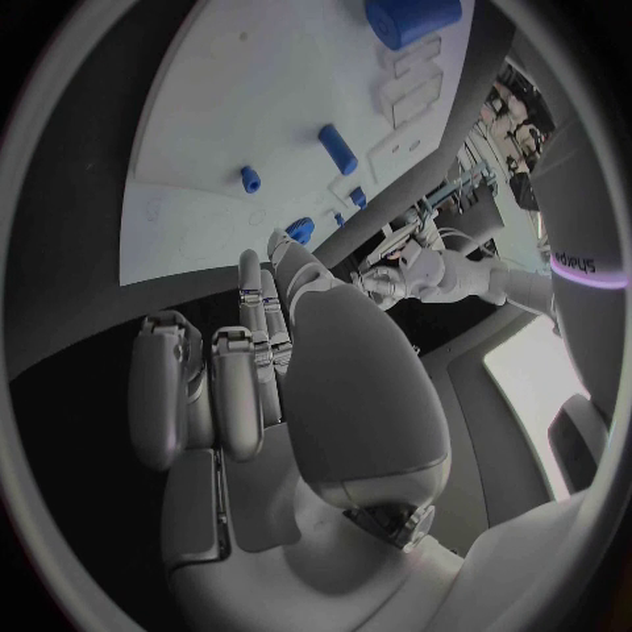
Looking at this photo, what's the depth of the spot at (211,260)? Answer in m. 0.208
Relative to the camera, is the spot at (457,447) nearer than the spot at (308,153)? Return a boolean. False
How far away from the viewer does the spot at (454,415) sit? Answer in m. 1.552
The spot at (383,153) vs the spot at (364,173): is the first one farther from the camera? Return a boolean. False
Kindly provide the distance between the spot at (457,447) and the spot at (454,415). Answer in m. 0.357
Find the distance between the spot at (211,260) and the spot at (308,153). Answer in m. 0.159
